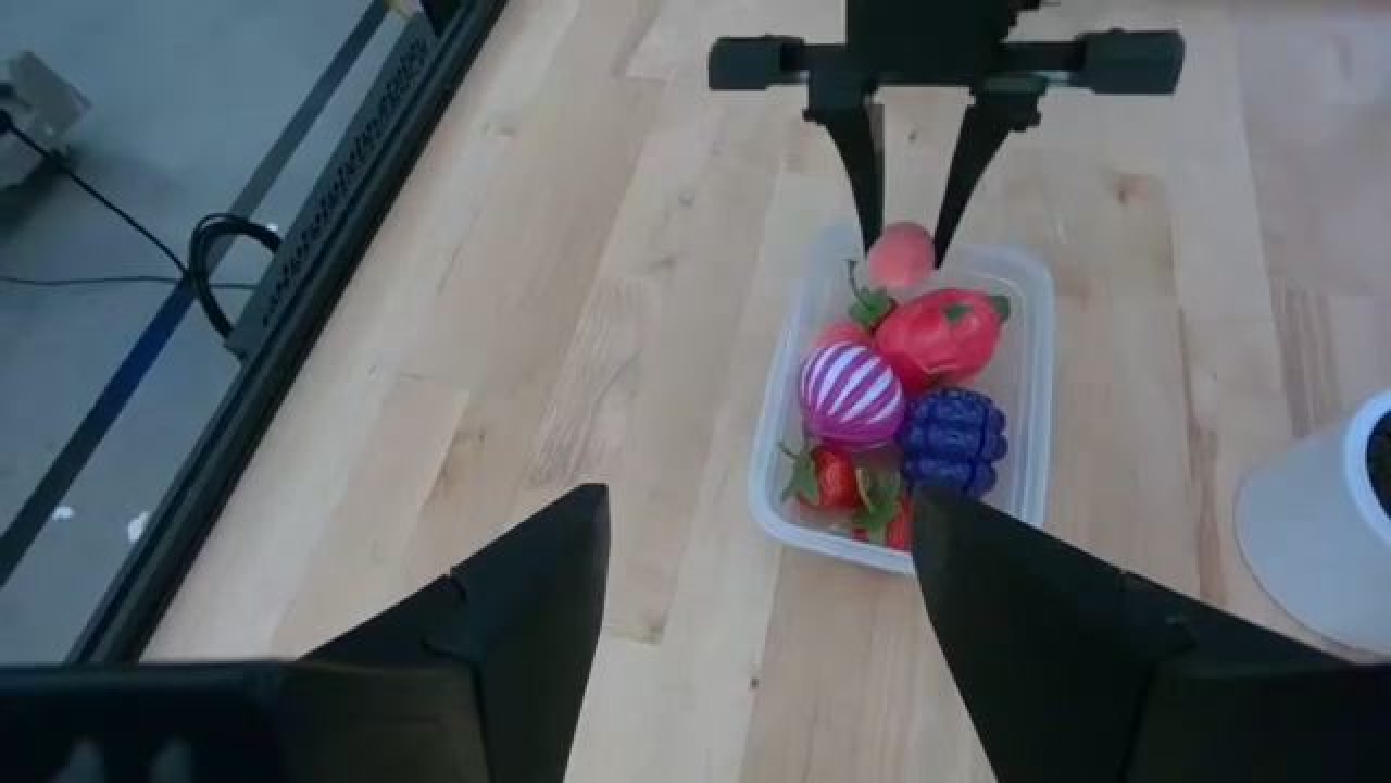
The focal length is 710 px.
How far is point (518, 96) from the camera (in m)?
0.516
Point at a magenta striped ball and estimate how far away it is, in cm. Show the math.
Pixel: (853, 403)
Edge pixels: (798, 395), (903, 395)
Size in the image = 903 − 798 = 105 px
Physical size ≈ 4.8 cm
Depth = focal length × physical size ÷ size in the image = 710 × 4.8 ÷ 105 = 32.5 cm
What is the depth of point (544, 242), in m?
0.450
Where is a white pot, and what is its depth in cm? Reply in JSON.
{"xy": [1311, 514], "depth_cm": 28.0}
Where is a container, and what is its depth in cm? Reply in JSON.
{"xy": [987, 268], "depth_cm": 35.6}
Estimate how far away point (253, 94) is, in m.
1.932
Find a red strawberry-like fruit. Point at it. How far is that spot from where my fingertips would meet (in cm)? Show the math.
Where the fingertips would meet: pixel (766, 522), depth ≈ 11.0 cm
Red strawberry-like fruit: pixel (822, 486), depth ≈ 32.8 cm
Ahead = object depth − fingertip depth = 32.8 − 11.0 = 21.8 cm
Right of the fingertips ≈ 4.7 cm
Down from the fingertips ≈ 2.1 cm
Total distance = √(ahead² + right² + down²) = √(21.8² + 4.7² + 2.1²) = 22.4 cm
